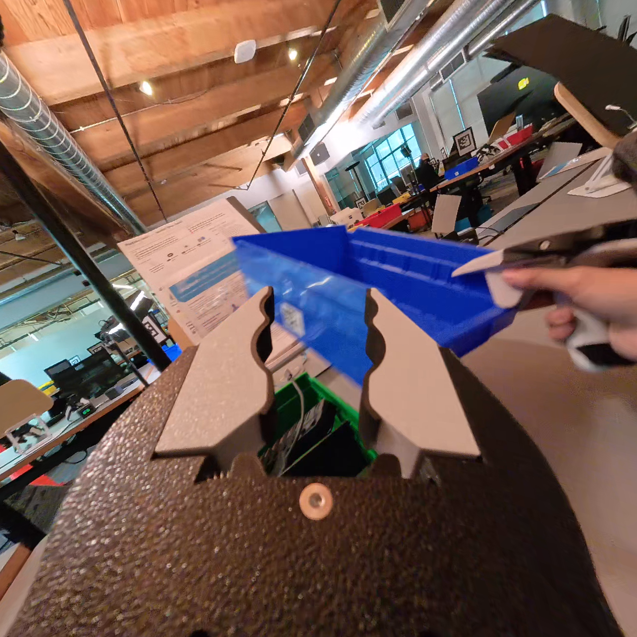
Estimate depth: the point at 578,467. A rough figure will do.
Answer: The point at 578,467 sits about 10 inches away.
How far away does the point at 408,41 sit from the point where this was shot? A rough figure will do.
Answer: Roughly 192 inches.
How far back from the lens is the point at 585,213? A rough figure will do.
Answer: Around 28 inches.
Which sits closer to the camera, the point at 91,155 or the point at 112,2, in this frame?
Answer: Should be the point at 112,2.
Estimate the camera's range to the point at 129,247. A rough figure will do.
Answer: About 24 inches from the camera.
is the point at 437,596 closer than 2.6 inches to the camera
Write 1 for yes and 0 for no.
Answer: 1
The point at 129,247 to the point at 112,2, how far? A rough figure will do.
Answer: Around 131 inches, point to point.
